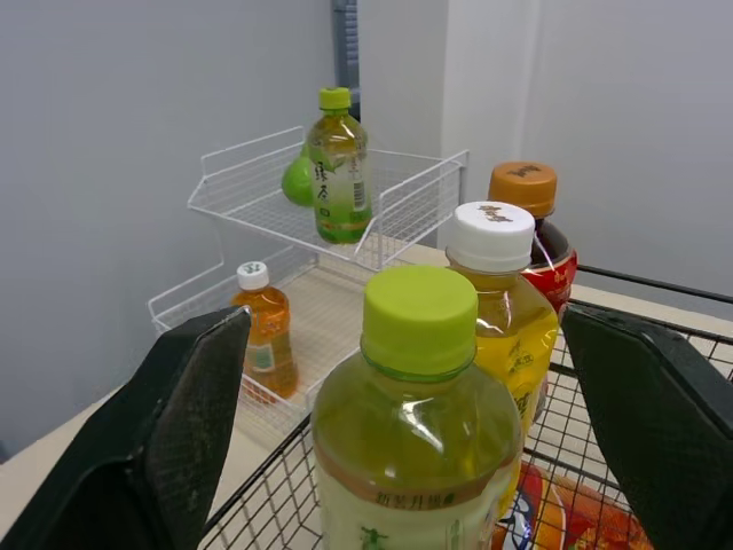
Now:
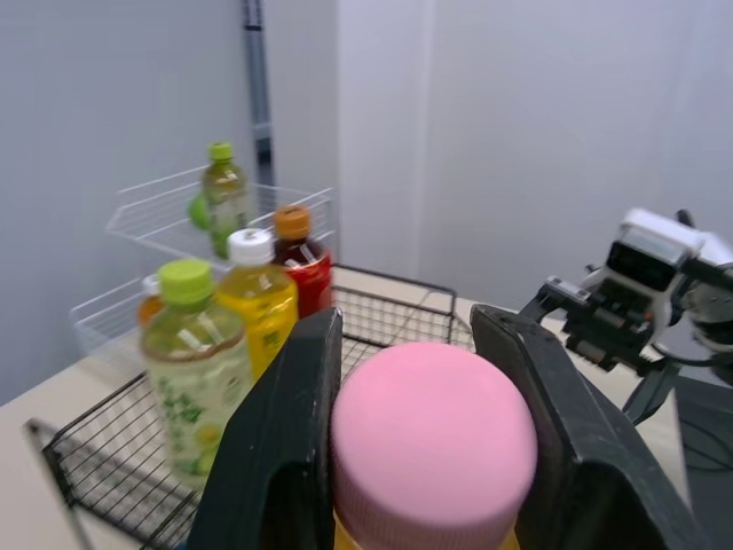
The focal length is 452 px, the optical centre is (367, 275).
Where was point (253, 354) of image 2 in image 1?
hidden
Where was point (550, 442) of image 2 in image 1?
on the gripper
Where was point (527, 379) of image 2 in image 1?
on the gripper
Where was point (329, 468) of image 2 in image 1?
on the gripper
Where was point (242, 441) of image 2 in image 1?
on the gripper
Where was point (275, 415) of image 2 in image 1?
on the gripper
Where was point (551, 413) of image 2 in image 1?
on the gripper
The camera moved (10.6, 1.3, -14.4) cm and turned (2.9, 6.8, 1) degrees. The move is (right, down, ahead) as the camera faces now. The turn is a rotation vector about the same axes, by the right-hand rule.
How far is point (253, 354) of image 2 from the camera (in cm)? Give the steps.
Same point in image 1: hidden, so can't triangulate
Estimated depth ≈ 31.5 cm
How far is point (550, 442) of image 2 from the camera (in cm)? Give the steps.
Same point in image 1: it moves with the camera, so can't triangulate
Estimated depth ≈ 6.2 cm
